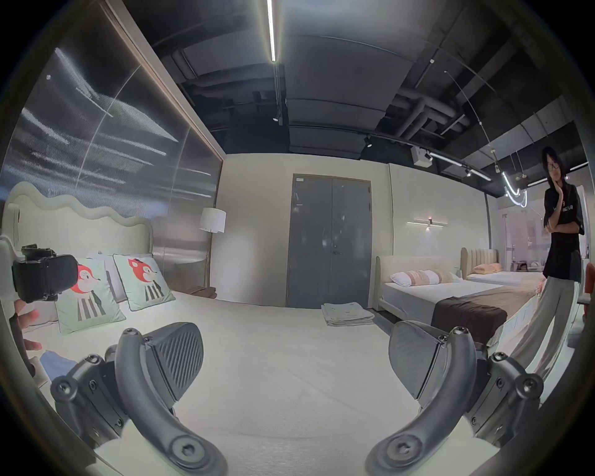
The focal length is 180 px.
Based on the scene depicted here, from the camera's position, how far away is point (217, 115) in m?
2.959

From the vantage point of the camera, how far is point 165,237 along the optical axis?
1.661 meters

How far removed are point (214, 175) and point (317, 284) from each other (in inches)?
103.87

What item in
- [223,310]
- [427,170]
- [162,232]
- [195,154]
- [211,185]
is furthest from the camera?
[427,170]

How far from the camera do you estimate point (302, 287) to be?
2854 mm

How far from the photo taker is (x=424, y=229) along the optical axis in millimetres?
2920

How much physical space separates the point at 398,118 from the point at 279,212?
306.3cm

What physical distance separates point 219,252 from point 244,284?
2.312ft

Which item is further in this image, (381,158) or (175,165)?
(381,158)

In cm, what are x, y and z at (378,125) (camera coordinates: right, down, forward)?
(170.2, -238.9, 295.7)

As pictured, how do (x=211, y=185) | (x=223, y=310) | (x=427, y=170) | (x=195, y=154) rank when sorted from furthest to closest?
(x=427, y=170) → (x=211, y=185) → (x=195, y=154) → (x=223, y=310)

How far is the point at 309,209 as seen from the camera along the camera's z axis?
9.740ft

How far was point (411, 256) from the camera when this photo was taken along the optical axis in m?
2.761

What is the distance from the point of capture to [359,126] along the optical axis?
2.173 meters

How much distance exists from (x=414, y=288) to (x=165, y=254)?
3.235 metres

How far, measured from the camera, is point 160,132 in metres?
1.290

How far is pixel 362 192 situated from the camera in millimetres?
3007

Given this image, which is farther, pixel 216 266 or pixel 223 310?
pixel 216 266

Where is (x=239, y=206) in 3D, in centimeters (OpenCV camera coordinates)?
(-103.0, -56.1, 295.3)

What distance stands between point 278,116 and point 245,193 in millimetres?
1514

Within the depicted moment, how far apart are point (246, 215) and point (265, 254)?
751 mm

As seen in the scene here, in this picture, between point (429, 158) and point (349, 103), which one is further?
point (429, 158)

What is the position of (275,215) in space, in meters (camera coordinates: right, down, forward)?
(-0.369, -0.400, 2.949)
